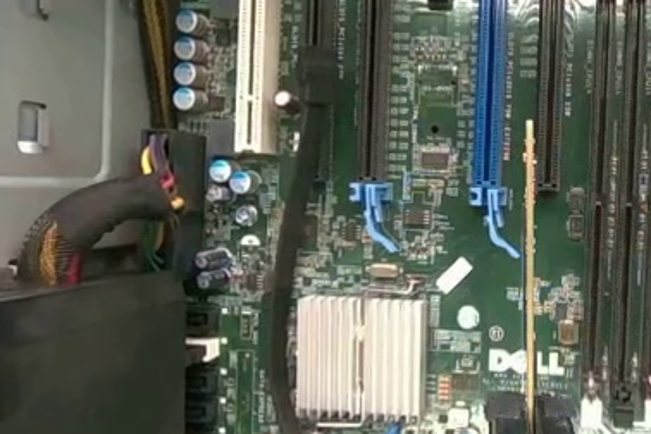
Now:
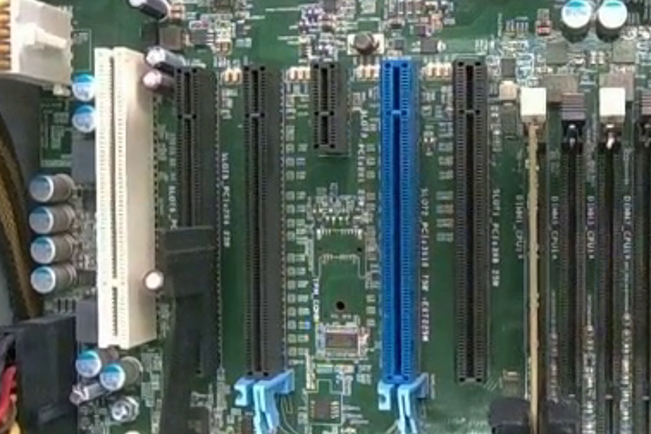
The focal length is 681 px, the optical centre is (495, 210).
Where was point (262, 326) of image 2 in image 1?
[373, 139]
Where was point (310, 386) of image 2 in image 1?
[406, 197]
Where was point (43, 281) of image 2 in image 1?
[184, 99]
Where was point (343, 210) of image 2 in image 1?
[441, 49]
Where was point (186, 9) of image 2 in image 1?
out of view
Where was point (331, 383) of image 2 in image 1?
[424, 195]
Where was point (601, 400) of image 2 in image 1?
out of view
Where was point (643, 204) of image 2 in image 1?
out of view
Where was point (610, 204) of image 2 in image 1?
out of view
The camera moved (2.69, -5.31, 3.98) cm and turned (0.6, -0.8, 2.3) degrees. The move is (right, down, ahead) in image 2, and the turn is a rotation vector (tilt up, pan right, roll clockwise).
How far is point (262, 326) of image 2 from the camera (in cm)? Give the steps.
In image 1: (373, 139)
Lens distortion: small
With the camera's turn undone = (373, 139) rotated by (-0.6, 0.8, -2.3) degrees = (380, 151)
Shift in y = 151 − 326 = -175 px
Pixels from centre = 151 − 210 = -59 px
Depth = (focal length × move down − pixels from centre × move ahead) / shift = (681 × (-5.31) − (-59) × 3.98) / (-175) = (-3616.11 − (-234.82)) / (-175) = -3381.29 / (-175) = 19.3 cm
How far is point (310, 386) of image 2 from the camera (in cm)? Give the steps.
In image 1: (406, 197)
Lens distortion: small
With the camera's turn undone = (406, 197) rotated by (-0.6, 0.8, -2.3) degrees = (415, 208)
Shift in y = 208 − 386 = -178 px
Pixels from centre = 208 − 210 = -2 px
Depth = (focal length × move down − pixels from centre × move ahead) / shift = (681 × (-5.31) − (-2) × 3.98) / (-178) = (-3616.11 − (-7.96)) / (-178) = -3608.15 / (-178) = 20.3 cm
